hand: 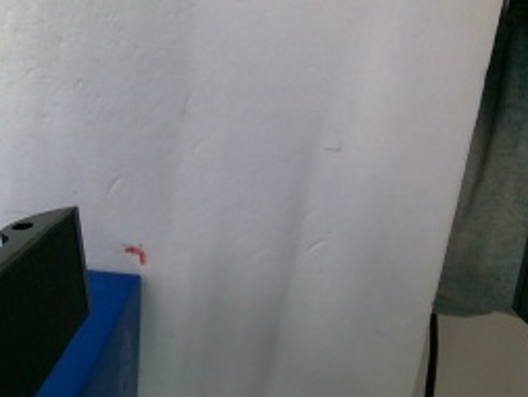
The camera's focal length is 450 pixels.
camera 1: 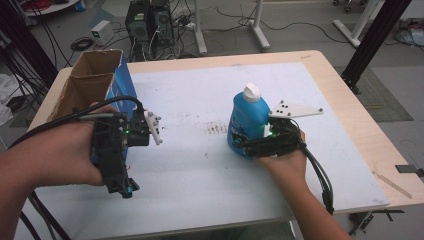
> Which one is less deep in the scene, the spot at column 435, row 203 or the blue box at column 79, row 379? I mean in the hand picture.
The blue box at column 79, row 379.
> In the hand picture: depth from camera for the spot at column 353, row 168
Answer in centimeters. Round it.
Around 20 centimeters.
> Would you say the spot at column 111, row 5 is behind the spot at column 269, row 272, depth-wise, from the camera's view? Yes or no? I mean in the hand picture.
No.
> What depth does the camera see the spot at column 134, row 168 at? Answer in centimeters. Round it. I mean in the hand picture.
Around 20 centimeters.
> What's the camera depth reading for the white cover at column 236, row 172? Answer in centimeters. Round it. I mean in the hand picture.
Around 20 centimeters.
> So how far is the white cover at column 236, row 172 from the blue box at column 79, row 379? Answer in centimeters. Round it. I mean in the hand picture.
Around 10 centimeters.
